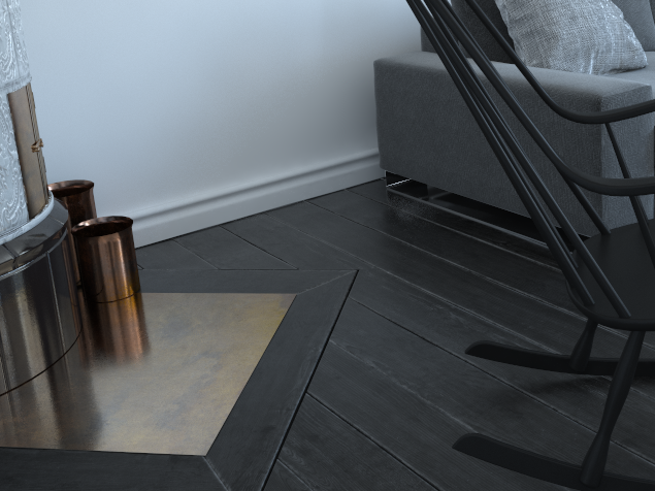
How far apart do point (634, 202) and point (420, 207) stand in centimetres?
171

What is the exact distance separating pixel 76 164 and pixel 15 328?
797mm

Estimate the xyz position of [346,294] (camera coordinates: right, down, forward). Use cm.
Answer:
(5, 13, 249)

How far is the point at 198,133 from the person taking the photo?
118 inches

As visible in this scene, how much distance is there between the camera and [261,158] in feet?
10.4

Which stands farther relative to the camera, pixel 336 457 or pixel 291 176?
pixel 291 176

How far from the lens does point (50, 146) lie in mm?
2746

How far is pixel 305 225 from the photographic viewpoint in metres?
3.04

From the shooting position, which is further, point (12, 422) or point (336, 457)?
point (12, 422)

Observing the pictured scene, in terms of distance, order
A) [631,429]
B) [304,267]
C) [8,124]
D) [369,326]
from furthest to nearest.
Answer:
[304,267], [369,326], [8,124], [631,429]

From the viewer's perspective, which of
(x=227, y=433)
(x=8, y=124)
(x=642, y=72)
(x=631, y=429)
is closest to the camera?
(x=631, y=429)

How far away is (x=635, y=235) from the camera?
70.5 inches

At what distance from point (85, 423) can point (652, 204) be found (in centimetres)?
161

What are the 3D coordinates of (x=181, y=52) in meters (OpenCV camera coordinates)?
(-0.47, -0.62, 2.89)

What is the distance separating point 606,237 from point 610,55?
134 cm

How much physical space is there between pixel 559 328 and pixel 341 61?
143 centimetres

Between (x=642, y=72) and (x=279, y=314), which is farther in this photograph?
(x=642, y=72)

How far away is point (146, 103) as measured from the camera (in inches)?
113

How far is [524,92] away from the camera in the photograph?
8.37 ft

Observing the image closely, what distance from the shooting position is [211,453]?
1855 millimetres

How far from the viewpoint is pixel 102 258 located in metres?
2.53

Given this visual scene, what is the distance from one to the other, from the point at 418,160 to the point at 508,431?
1.40m

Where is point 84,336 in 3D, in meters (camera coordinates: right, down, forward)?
(-0.62, 0.23, 2.39)
